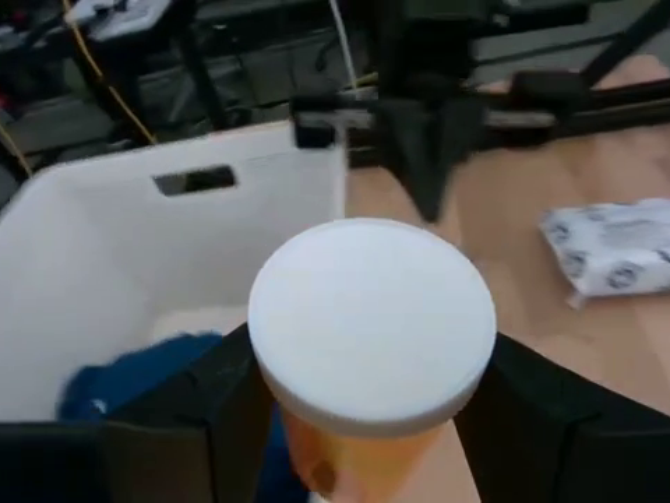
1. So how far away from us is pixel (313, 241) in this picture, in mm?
92
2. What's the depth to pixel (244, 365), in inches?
3.0
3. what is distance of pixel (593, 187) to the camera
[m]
0.549
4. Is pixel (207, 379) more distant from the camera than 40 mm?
yes
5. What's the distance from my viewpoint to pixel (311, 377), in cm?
7.4
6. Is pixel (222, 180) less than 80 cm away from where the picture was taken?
yes
